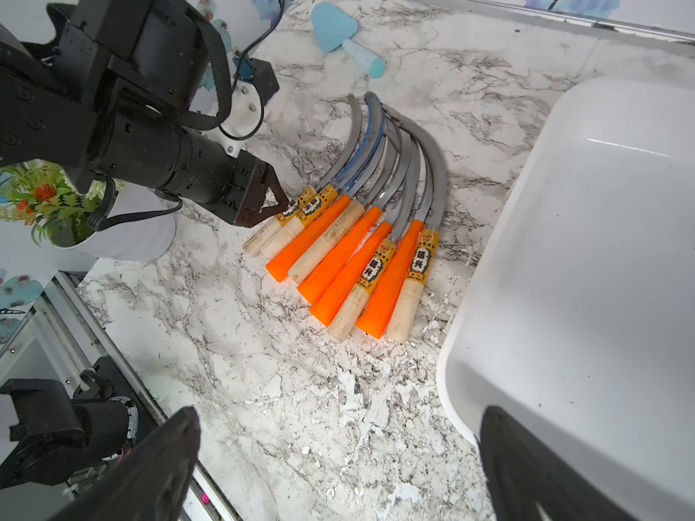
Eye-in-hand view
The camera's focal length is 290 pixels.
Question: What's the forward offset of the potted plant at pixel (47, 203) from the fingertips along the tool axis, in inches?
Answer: Approx. 9.5 inches.

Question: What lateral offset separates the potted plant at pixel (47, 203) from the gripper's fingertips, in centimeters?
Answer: Close to 30.9 centimeters left.

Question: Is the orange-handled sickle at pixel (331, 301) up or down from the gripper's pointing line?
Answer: It's down in the gripper's frame.

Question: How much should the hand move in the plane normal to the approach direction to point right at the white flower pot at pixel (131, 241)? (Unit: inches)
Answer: Shift 11.1 inches left and 2.9 inches down.

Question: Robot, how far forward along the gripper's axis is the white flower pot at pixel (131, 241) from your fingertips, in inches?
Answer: It's 12.2 inches.

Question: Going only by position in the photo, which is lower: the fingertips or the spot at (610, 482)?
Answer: In the photo, the spot at (610, 482) appears lower than the fingertips.

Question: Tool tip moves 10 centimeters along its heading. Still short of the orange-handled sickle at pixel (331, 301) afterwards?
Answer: Yes

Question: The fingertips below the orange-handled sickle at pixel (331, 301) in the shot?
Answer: Yes.

